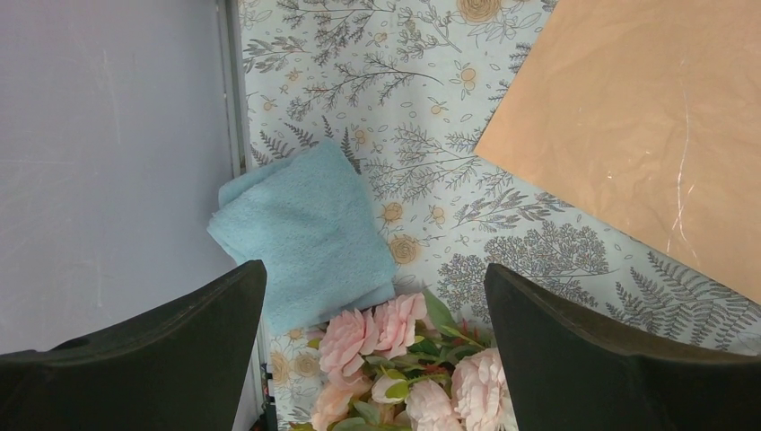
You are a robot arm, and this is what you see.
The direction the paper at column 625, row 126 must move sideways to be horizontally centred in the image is left.
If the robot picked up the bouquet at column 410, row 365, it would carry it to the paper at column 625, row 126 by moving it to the right in the frame.
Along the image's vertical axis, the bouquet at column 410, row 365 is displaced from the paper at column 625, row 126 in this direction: down.
